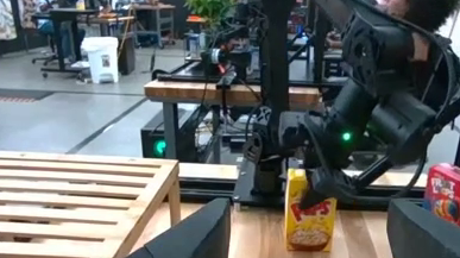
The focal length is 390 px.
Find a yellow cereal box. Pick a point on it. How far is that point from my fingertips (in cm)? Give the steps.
Where the fingertips would meet: at (315, 218), depth: about 11.0 cm
Yellow cereal box: at (309, 222), depth: about 58.1 cm
Forward = object depth - fingertip depth = 58.1 - 11.0 = 47.1 cm
Right of the fingertips: about 3.5 cm
Down from the fingertips: about 9.0 cm
Straight-line distance = sqrt(forward^2 + right^2 + down^2) = sqrt(47.1^2 + 3.5^2 + 9.0^2) = 48.1 cm
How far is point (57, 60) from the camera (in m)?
5.175
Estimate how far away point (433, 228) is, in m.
0.085
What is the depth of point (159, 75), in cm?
184.2
